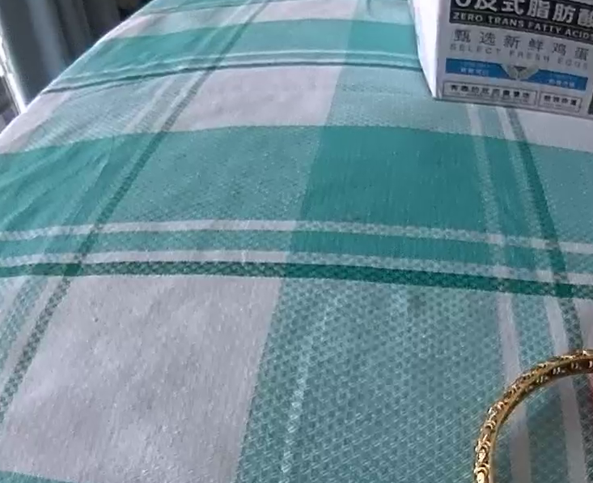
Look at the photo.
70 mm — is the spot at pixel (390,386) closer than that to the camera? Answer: No
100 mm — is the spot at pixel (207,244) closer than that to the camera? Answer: No
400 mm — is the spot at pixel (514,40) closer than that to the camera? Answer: Yes
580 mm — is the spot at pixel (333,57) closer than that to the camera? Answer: Yes
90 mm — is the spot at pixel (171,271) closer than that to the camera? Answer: No
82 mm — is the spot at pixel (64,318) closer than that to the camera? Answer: No
